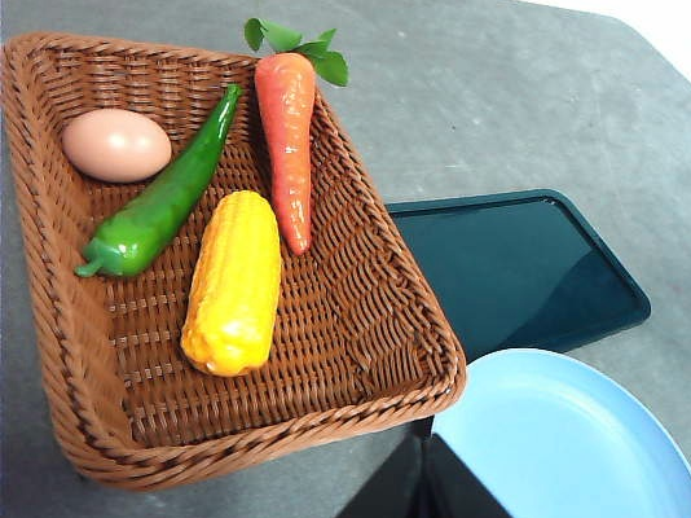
In this photo, of the green pepper and the carrot, the one closer to the camera is the green pepper.
Looking through the camera, the corn is about 30.5 cm away.
In the depth comparison of the brown wicker basket and the plate, the closer one is the brown wicker basket.
The distance between the camera and the peach-coloured egg comes out to 35.0 cm.
The corn is roughly 4.6 cm across.
